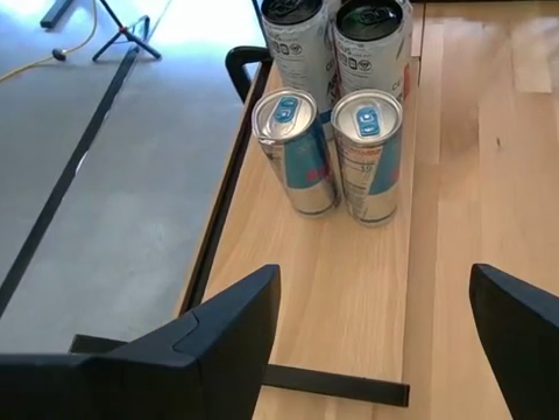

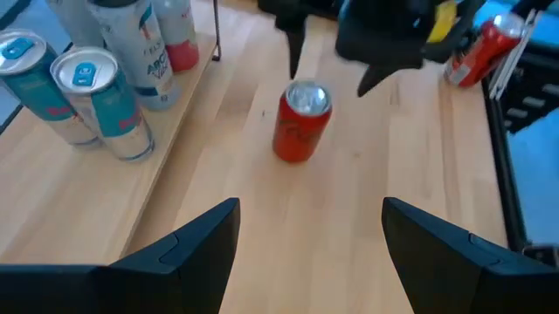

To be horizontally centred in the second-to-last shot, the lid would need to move left.
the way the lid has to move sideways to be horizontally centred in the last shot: right.
